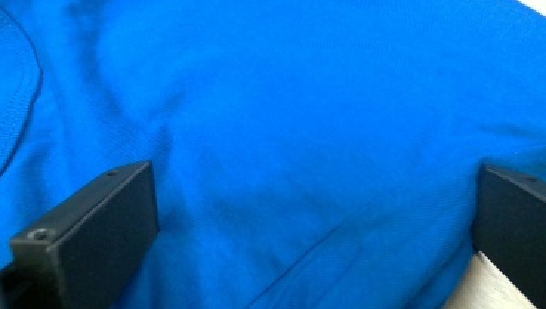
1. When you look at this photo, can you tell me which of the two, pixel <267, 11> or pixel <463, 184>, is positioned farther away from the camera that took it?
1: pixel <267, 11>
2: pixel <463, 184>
1
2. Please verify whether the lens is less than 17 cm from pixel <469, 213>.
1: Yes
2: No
1
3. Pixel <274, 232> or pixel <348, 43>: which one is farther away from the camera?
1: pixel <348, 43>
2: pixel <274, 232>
1
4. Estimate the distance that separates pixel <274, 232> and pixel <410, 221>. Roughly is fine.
4 cm
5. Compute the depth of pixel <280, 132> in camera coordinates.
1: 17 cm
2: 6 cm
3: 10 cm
3
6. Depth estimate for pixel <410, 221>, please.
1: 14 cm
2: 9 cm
2
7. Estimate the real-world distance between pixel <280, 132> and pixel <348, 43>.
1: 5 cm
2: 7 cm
1
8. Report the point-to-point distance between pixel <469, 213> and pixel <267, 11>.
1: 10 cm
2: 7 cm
1
